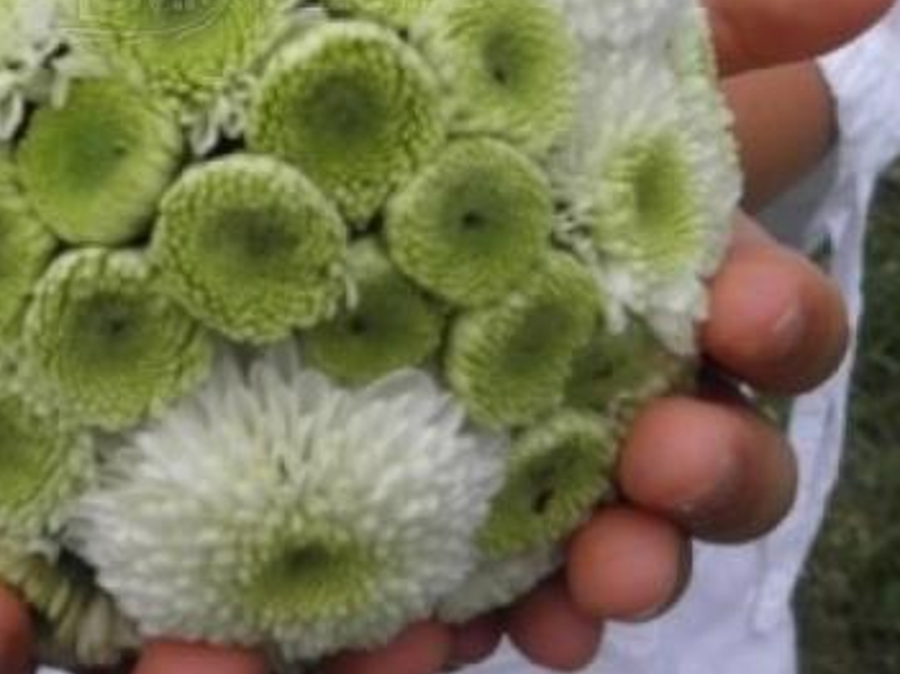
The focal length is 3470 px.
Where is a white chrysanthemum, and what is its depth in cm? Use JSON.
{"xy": [293, 508], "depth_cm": 59.2}
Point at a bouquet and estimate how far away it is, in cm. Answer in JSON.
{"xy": [216, 170], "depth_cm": 58.4}
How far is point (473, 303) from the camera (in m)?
0.596
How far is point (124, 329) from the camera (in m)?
0.588
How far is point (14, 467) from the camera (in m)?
0.601
